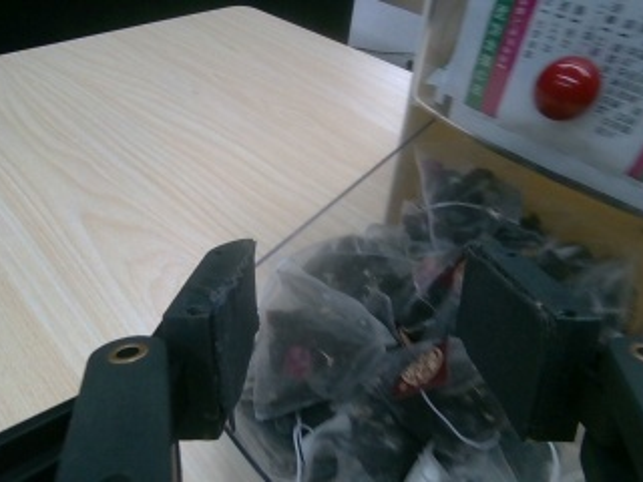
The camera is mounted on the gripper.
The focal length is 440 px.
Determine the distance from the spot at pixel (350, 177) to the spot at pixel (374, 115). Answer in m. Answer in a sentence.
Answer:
The 3D distance between the spot at pixel (350, 177) and the spot at pixel (374, 115) comes to 0.10 m.
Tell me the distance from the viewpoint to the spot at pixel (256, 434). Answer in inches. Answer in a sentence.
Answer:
From where the picture was taken, the spot at pixel (256, 434) is about 6 in away.
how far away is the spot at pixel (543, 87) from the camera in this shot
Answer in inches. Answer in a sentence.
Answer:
Looking through the camera, the spot at pixel (543, 87) is about 5 in away.
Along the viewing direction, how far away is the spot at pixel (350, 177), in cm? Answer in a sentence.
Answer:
Measured from the camera, the spot at pixel (350, 177) is 32 cm away.
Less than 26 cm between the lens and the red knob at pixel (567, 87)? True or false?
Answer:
true
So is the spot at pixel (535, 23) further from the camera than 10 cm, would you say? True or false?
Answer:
true
